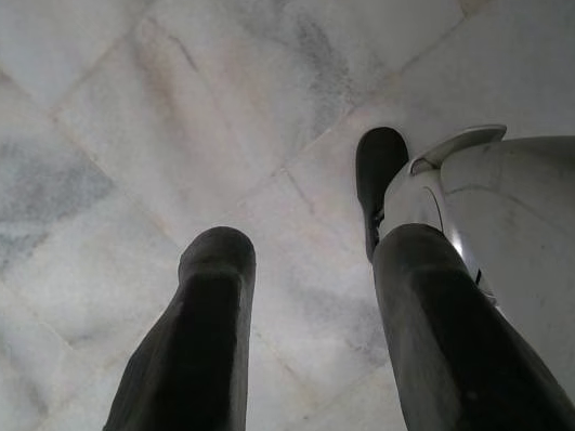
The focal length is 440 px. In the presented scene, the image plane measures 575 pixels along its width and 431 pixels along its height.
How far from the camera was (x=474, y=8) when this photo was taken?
1.810 ft

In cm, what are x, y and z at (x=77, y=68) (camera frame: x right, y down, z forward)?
(-28.3, -19.8, 59.9)

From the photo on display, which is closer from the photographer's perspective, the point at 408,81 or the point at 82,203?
the point at 408,81

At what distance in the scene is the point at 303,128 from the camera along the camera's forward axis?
0.590m

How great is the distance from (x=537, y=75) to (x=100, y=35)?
565 millimetres

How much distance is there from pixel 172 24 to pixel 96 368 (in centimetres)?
51.5

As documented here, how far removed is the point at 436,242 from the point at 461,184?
0.141 m

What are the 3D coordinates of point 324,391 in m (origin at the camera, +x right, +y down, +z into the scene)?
(0.055, 0.261, 0.651)

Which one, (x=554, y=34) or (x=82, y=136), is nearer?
(x=554, y=34)

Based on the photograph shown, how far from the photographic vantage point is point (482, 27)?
55.4 centimetres

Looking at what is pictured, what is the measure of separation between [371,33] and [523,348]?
0.557 meters

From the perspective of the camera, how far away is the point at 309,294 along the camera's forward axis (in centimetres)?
62.9

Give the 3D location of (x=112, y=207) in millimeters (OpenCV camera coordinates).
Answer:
(-249, -11, 629)

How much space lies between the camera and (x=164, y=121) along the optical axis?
23.72 inches

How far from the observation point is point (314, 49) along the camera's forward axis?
57.3 centimetres

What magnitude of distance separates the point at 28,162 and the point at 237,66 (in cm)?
32.8

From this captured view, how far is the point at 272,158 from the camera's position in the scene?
0.600 meters

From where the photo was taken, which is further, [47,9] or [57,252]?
[57,252]

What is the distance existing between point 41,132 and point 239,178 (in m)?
0.286

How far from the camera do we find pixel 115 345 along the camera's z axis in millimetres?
665

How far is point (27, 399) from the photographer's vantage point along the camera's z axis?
0.691m
